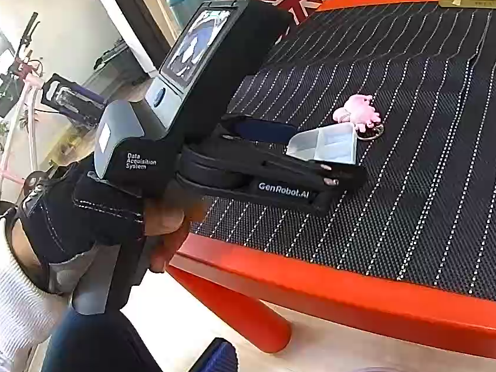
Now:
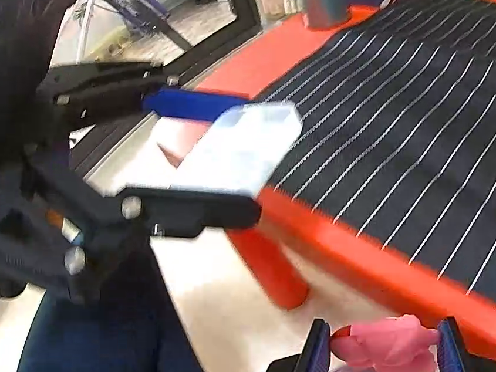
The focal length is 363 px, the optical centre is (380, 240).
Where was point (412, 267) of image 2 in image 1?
[314, 266]
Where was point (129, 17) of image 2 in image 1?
[71, 114]
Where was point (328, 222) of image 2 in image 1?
[240, 248]
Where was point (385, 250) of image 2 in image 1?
[289, 258]
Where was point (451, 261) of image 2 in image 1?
[348, 251]
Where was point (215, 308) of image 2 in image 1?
hidden
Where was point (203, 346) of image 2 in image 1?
out of view
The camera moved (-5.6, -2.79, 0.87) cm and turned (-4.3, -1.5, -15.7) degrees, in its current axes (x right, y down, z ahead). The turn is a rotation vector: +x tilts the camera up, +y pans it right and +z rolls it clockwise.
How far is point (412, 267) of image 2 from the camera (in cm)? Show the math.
Match in image 1: (314, 266)
Lens distortion: small
Without the rotation = (314, 266) rotated by (4.3, 1.5, 15.7) degrees = (323, 222)
Parallax in x = 323 - 412 = -89 px
Pixels from centre = 323 - 380 = -57 px
Depth = (focal length * move right - pixels from centre * move ahead) / parallax = (363 * (-5.6) - (-57) * 0.87) / (-89) = (-2032.8 - (-49.59)) / (-89) = -1983.21 / (-89) = 22.3 cm
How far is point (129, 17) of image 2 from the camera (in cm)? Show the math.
Match in image 1: (71, 114)
Lens distortion: too large to triangulate
Depth: about 111.6 cm
